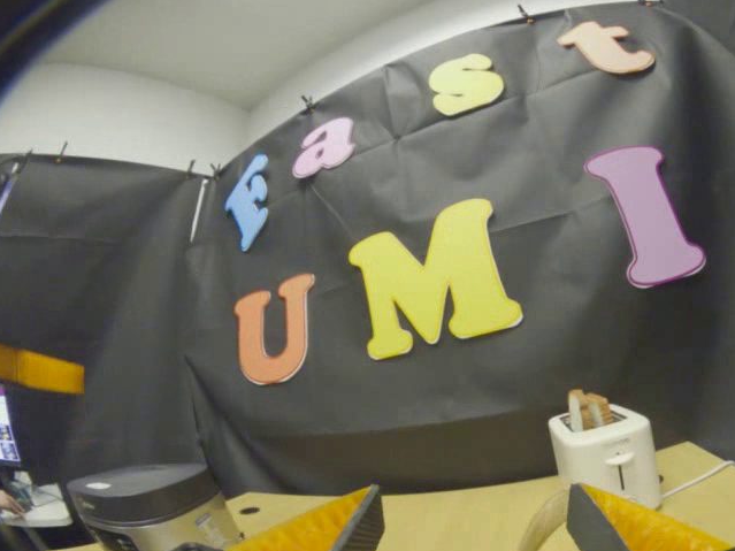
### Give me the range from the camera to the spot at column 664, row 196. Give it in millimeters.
It's roughly 533 millimeters from the lens.

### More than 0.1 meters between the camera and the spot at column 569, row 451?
Yes.

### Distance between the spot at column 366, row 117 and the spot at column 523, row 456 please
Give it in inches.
Just about 41.8 inches.

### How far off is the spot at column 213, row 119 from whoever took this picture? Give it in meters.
The camera is 1.855 meters from the spot at column 213, row 119.

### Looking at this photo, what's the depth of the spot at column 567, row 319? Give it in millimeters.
595 millimeters from the camera.

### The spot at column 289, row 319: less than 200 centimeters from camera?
Yes.

